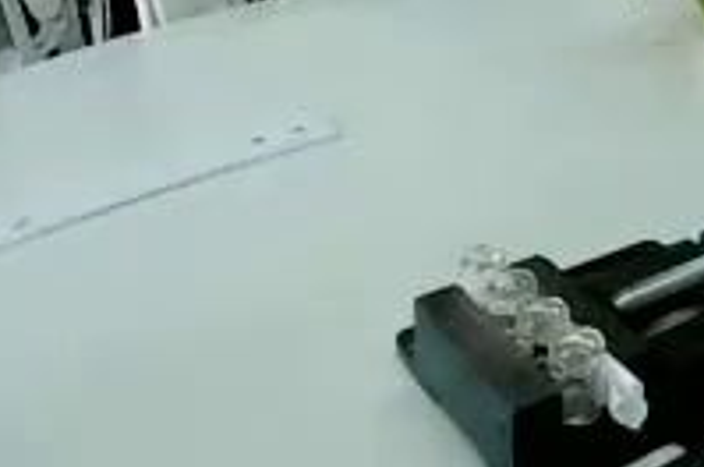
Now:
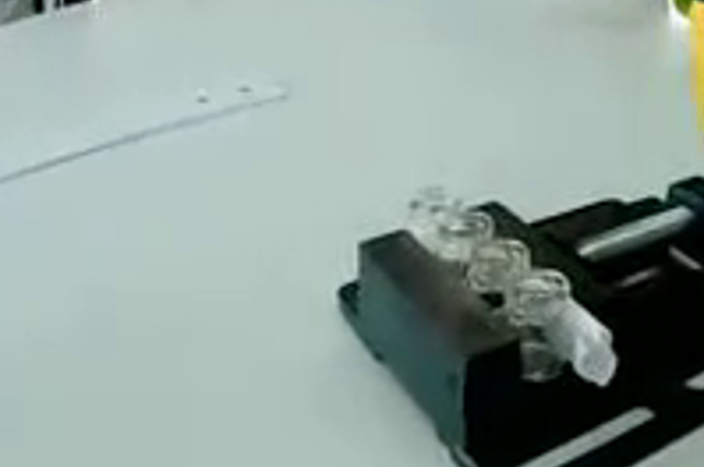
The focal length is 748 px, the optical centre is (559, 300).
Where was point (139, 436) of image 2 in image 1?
out of view
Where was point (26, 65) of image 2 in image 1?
[79, 102]
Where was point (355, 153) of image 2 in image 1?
[407, 195]
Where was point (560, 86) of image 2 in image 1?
[602, 120]
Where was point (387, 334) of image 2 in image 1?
[442, 378]
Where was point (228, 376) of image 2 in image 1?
[297, 418]
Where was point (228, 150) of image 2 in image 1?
[285, 192]
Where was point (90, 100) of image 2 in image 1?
[147, 139]
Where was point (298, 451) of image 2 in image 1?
out of view
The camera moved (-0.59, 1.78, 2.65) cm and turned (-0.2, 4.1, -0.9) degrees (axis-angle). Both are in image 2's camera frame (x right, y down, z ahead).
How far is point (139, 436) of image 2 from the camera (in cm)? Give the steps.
Same point in image 1: out of view, so can't triangulate
Depth ≈ 23.3 cm
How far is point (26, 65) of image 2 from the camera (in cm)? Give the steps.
Same point in image 1: (79, 102)
Lens distortion: too large to triangulate
Depth ≈ 61.6 cm
